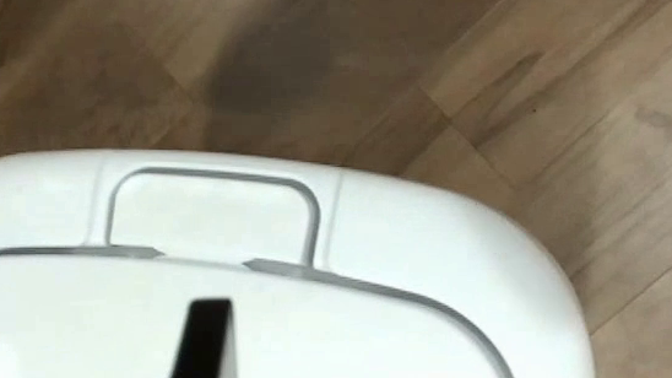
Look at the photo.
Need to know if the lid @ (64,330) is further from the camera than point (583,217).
no

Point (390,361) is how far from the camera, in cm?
33.8 cm

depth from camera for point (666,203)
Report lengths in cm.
87.6 cm

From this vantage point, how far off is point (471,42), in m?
0.924 m

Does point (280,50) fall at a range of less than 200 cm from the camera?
yes

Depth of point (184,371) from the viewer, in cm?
12.8 cm

